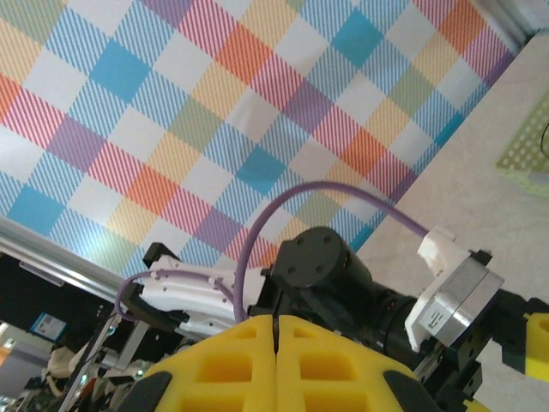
(1) I need the depth offset of pixel column 36, row 317 relative to pixel column 105, row 124, please.
Solution: About 133 millimeters.
(2) Distance of pixel column 35, row 213 from the lens?
Solution: About 712 millimeters.
(3) depth of pixel column 33, row 178
Solution: About 688 millimeters.
(4) I need to know which of pixel column 486, row 189 and pixel column 34, row 255 is farther from the camera.
Solution: Pixel column 34, row 255.
